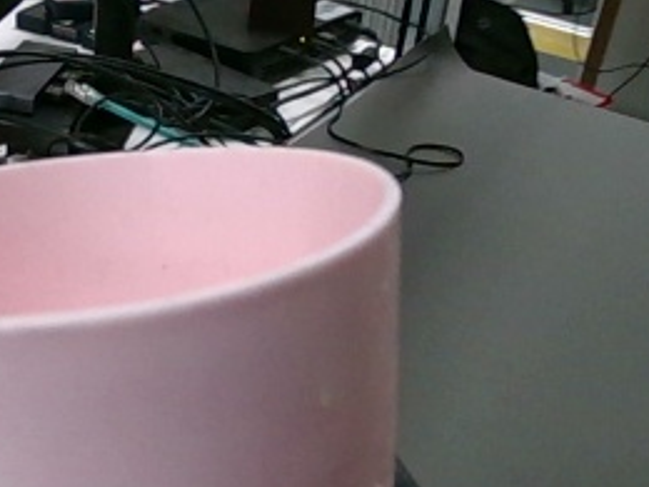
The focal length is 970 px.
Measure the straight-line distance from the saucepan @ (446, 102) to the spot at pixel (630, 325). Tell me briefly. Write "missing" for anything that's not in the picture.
missing

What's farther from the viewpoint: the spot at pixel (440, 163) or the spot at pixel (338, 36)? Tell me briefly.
That's the spot at pixel (338, 36).

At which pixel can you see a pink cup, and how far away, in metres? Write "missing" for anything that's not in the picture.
(91, 458), 0.083 m

